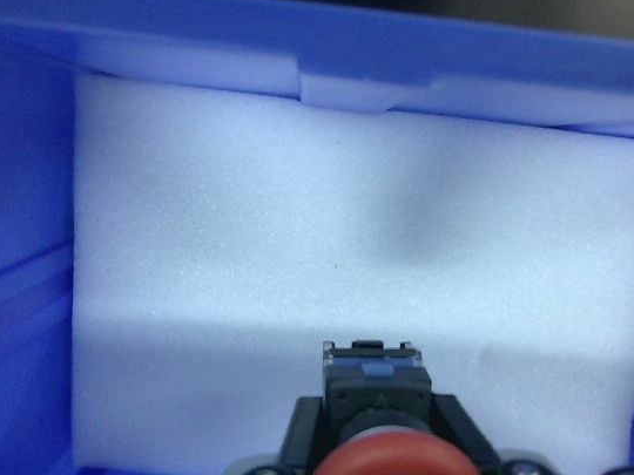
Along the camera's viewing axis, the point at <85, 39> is 124 mm out.
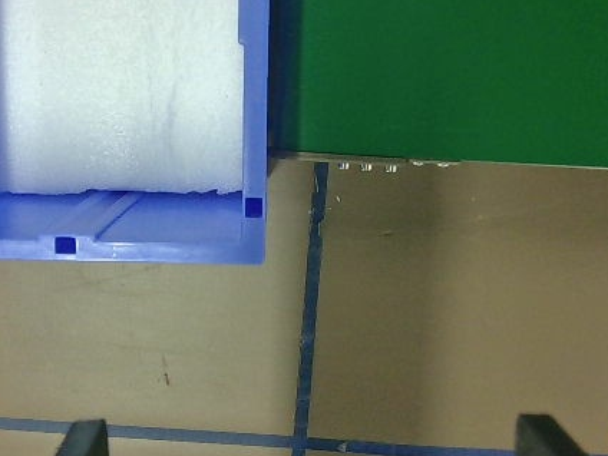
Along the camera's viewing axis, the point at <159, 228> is 354 mm out.
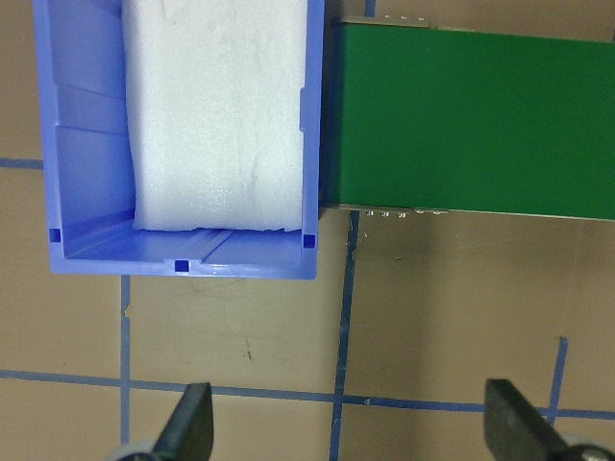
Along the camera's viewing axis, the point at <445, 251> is 462 mm out.
